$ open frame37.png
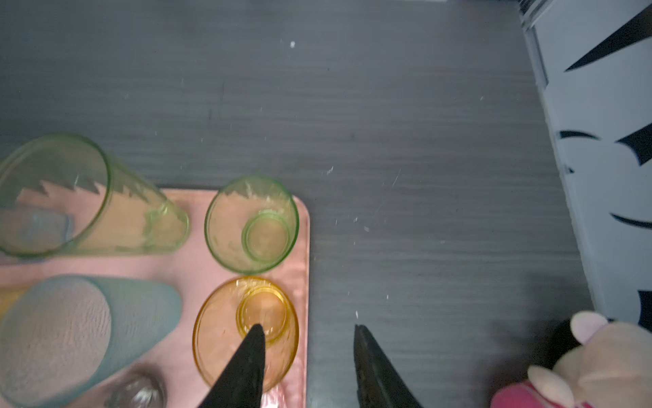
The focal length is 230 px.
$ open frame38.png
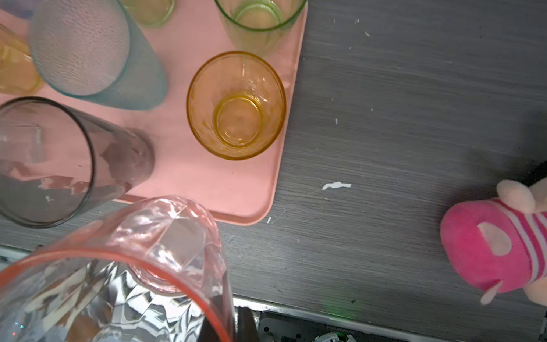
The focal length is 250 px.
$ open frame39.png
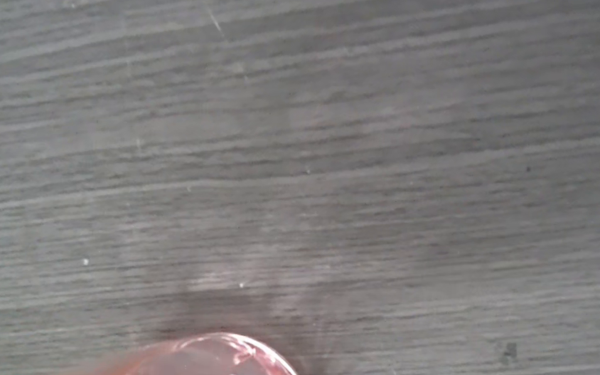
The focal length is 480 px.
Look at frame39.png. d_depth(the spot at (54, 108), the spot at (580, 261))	0.9 inches
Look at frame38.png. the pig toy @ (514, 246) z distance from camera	10.3 inches
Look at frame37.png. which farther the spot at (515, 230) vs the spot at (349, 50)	The spot at (349, 50)
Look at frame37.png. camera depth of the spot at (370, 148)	12.9 inches
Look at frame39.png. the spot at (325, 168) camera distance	5.9 inches
